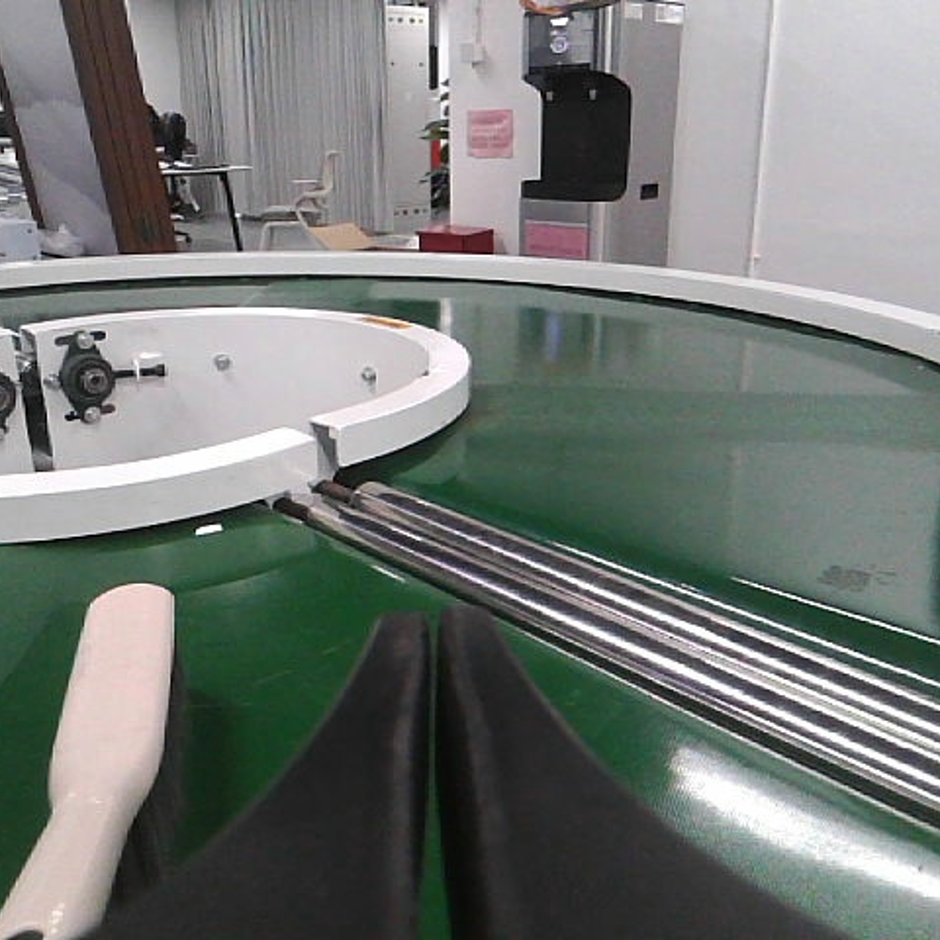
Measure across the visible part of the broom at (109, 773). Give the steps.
Actual span ≈ 3.6 cm
Endpoints: (52, 756), (151, 786)
Apparent span = √((151 − 52)² + (786 − 756)²) = 103 px
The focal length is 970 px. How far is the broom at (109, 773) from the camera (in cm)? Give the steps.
Depth = focal length × actual span / apparent span = 970 × 3.6 / 103 = 33.9 cm
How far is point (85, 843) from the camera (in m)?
0.271
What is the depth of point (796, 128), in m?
3.319
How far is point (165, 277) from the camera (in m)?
1.667
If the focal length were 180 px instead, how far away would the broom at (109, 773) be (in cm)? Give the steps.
Depth = focal length × actual span / apparent span = 180 × 3.6 / 103 = 6.3 cm
